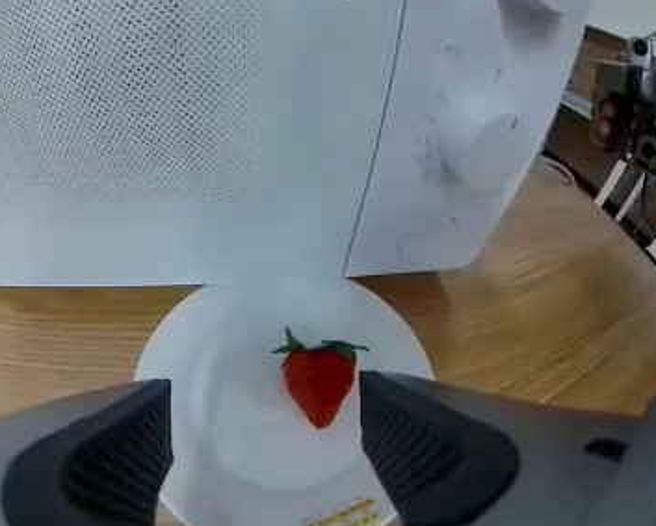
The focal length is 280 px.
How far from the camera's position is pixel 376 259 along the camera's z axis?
0.16 m

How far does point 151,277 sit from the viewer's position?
135 millimetres

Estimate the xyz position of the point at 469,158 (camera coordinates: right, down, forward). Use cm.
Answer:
(6.4, -4.5, 11.8)

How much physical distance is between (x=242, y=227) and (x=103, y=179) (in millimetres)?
67

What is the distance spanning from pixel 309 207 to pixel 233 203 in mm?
34

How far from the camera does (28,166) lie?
2.94 inches

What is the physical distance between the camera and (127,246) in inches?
4.57

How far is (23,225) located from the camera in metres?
0.09

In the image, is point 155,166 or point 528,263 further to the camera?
point 528,263

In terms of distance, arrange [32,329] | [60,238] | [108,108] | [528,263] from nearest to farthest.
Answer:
[108,108], [60,238], [32,329], [528,263]

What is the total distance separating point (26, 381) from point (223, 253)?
0.516 feet

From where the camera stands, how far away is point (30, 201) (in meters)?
0.08

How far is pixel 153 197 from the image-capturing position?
0.10 metres

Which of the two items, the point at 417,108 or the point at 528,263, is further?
the point at 528,263

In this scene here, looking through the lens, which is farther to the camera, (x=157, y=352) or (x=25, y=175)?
(x=157, y=352)

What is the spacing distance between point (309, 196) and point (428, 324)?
0.13m

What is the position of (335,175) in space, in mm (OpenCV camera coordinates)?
(4, -37, 118)

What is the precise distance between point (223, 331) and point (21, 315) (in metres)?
0.16

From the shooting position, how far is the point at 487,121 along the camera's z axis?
0.11 meters

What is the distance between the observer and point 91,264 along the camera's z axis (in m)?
0.12

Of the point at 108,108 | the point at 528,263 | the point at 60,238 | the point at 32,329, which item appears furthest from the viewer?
the point at 528,263

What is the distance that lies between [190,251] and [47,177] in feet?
0.25

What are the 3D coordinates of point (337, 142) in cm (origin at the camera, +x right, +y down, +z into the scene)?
(0.5, -4.8, 10.8)
